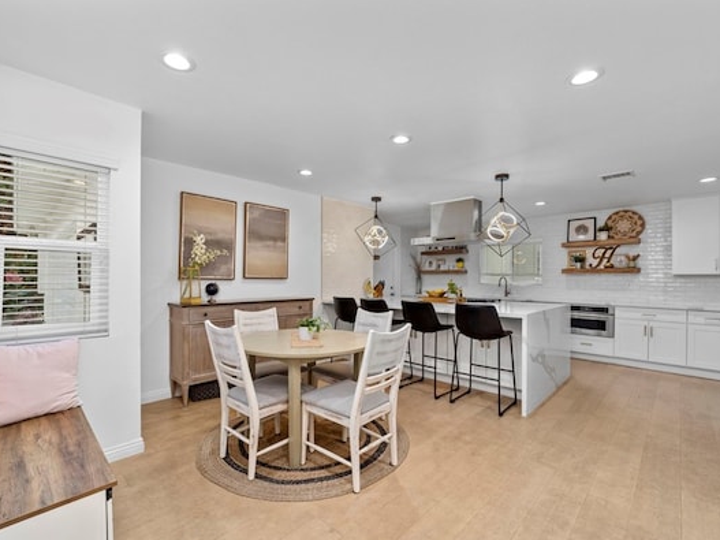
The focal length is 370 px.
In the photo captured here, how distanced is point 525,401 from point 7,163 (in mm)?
4081

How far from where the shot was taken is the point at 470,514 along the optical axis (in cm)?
193

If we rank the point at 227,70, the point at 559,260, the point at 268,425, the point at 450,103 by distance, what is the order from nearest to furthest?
the point at 227,70, the point at 450,103, the point at 268,425, the point at 559,260

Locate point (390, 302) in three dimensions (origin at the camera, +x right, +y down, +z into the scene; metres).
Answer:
(0.37, 0.41, 4.56)

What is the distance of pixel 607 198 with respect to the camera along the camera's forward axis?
5118mm

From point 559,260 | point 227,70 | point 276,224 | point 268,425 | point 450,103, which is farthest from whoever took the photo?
point 559,260

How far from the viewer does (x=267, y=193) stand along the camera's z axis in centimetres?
464

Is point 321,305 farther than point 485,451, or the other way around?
point 321,305

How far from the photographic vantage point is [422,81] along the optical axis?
7.14ft

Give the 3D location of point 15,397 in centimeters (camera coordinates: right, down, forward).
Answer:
(-172, 63, 182)

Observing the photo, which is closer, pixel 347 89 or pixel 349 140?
pixel 347 89

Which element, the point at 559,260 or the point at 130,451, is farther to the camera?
the point at 559,260

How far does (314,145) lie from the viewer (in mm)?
3241

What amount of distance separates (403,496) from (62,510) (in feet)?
5.14

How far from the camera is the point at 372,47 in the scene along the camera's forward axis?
6.06ft

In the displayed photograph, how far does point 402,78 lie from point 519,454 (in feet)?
8.51

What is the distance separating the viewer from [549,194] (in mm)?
4906

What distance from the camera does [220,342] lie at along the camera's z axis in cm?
230

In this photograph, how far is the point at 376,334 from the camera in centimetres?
210

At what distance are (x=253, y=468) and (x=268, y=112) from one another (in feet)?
7.61

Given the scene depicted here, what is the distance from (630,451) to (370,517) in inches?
80.2

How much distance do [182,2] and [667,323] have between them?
618cm

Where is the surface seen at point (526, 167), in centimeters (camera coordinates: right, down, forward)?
(168, -103, 378)
